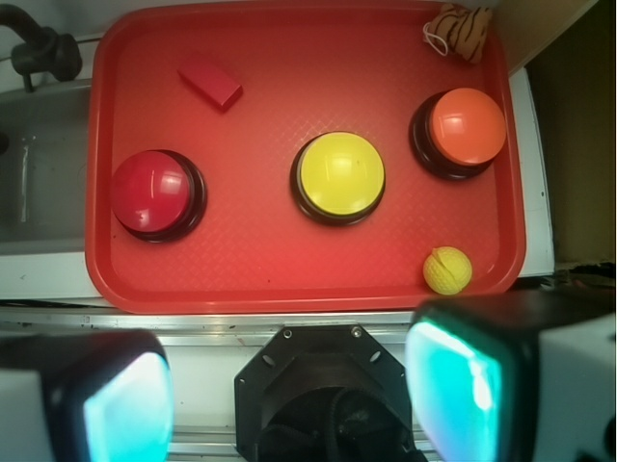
Q: Does the block at (210, 81) fit in 8 cm of space side to side?
A: Yep.
